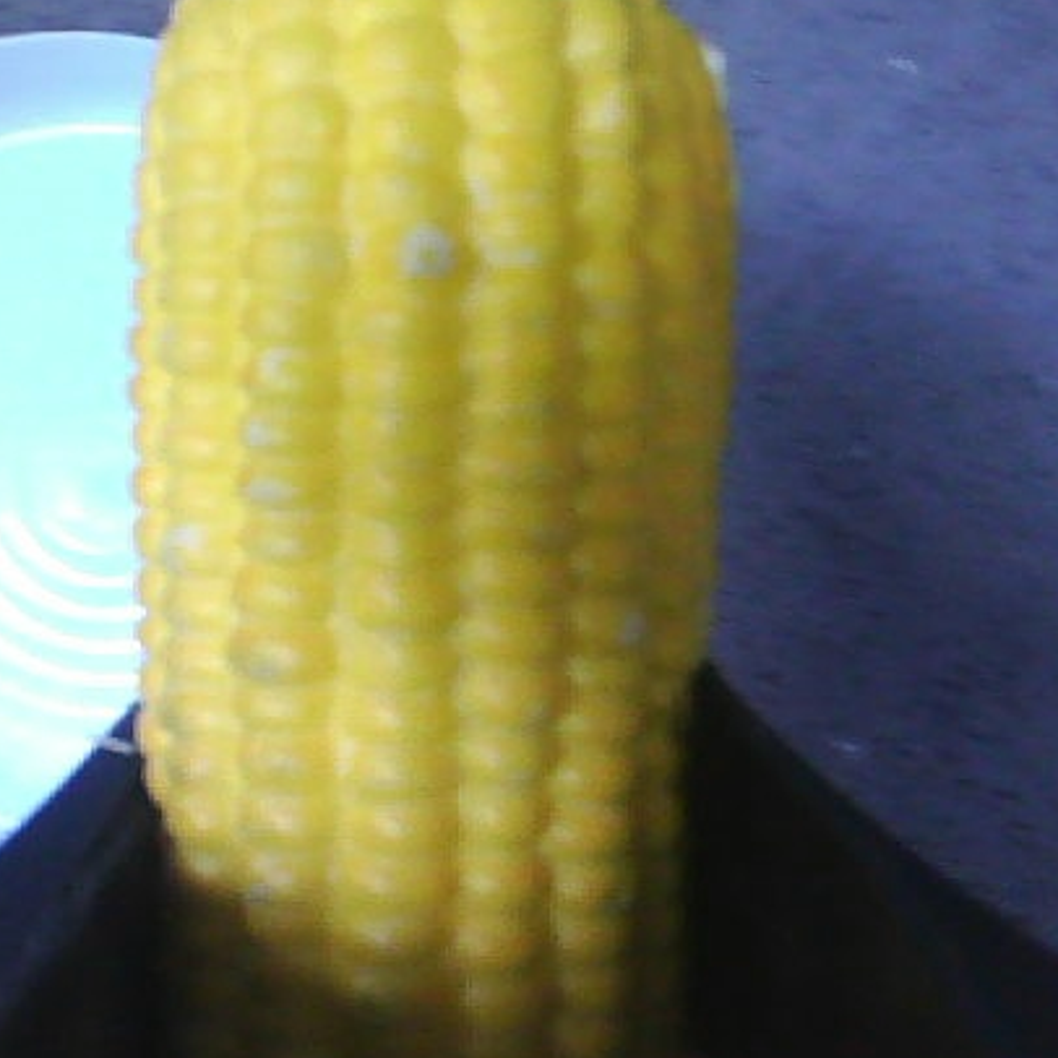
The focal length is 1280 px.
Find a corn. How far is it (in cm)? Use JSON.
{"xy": [436, 191], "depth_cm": 8.4}
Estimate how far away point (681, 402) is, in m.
0.09
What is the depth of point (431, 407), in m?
0.08
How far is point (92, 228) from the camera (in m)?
0.28
